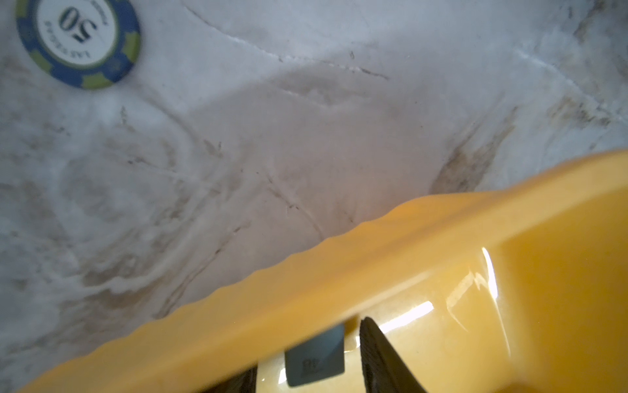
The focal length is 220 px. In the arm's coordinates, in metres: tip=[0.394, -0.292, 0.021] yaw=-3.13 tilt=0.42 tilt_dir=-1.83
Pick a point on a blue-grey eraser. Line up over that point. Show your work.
Blue-grey eraser: at (316, 360)
Spot straight below the gripper: (310, 329)
Offset right in the image ≈ 0.001 m
Offset up in the image ≈ -0.008 m
Image right, in the arm's axes = (cos(yaw), sin(yaw)) = (cos(-3.13), sin(-3.13)) = (-1.000, -0.012)
Image up, in the arm's axes = (-sin(yaw), cos(yaw)) = (0.012, -1.000)
Move = offset right * image right + offset up * image up = 0.001 * (-1.000, -0.012) + (-0.008) * (0.012, -1.000) = (-0.001, 0.008) m
Goal = tip + move = (0.394, -0.292) + (-0.001, 0.008) = (0.393, -0.284) m
Distance to move = sqrt((-0.001)^2 + 0.008^2) = 0.008 m
Lined up before moving (within 0.02 m)? 0.008 < 0.02, so yes
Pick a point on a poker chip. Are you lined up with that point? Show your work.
Poker chip: at (78, 41)
Spot straight below the gripper: (310, 329)
Offset right in the image ≈ -0.085 m
Offset up in the image ≈ 0.107 m
Image right, in the arm's axes = (cos(yaw), sin(yaw)) = (cos(-3.13), sin(-3.13)) = (-1.000, -0.012)
Image up, in the arm's axes = (-sin(yaw), cos(yaw)) = (0.012, -1.000)
Move = offset right * image right + offset up * image up = -0.085 * (-1.000, -0.012) + 0.107 * (0.012, -1.000) = (0.086, -0.106) m
Goal = tip + move = (0.394, -0.292) + (0.086, -0.106) = (0.480, -0.398) m
Distance to move = sqrt(0.086^2 + (-0.106)^2) = 0.136 m
Lined up (within 0.02 m)? 0.136 >= 0.02, so no
